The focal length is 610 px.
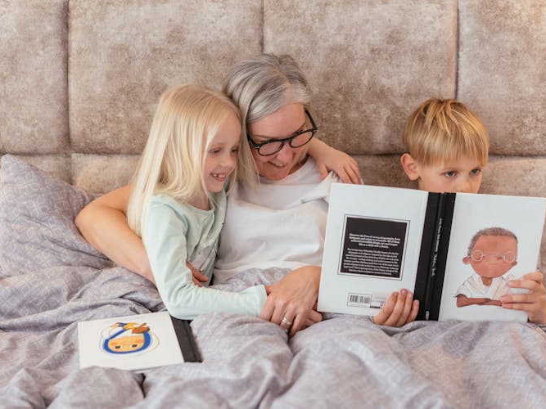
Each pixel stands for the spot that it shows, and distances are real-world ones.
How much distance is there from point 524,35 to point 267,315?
121cm

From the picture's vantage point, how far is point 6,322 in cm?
150

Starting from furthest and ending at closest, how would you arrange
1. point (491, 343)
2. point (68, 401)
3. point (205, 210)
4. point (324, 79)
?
point (324, 79) > point (205, 210) > point (491, 343) > point (68, 401)

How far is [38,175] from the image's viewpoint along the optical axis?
5.78ft

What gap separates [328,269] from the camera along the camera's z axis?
4.62 feet

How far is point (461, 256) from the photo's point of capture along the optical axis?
138cm

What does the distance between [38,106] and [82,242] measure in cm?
51

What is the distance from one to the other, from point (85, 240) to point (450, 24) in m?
1.28

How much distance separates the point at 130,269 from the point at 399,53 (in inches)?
41.3

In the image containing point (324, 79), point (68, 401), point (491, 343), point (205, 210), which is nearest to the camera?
point (68, 401)

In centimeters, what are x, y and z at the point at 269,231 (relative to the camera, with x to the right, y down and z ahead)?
(-1, 7, 165)

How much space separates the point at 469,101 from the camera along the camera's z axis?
194 centimetres

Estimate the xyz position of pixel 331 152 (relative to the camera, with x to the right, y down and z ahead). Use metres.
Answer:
(0.17, -0.15, 1.78)

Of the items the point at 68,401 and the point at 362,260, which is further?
the point at 362,260

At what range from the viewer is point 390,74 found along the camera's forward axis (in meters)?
1.92

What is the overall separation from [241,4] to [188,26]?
176 millimetres

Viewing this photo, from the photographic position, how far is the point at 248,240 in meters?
1.66

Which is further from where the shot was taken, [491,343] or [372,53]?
[372,53]

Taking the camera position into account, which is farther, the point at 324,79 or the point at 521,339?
the point at 324,79

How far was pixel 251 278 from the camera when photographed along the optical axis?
155 centimetres

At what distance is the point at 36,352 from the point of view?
1367 mm

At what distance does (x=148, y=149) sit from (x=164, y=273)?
344 millimetres

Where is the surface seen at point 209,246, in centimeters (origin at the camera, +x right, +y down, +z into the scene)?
(-17, 11, 165)
